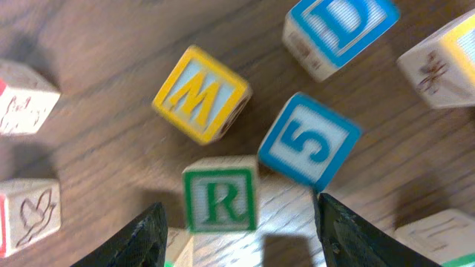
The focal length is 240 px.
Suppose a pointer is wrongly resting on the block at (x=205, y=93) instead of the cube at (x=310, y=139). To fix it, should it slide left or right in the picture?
Right.
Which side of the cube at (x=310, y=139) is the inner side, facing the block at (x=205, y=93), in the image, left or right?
Left.
